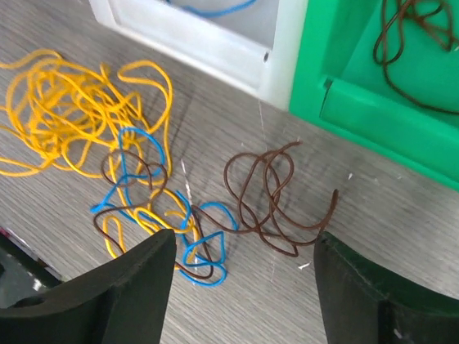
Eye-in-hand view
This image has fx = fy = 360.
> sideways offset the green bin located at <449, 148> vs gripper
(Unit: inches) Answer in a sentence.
Seen from the wrist camera, the green bin located at <449, 148> is offset from the fingertips by 3.2 inches to the right.
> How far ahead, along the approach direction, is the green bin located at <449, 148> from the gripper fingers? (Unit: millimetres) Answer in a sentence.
The forward offset of the green bin located at <449, 148> from the gripper's fingertips along the approach axis is 21 millimetres.
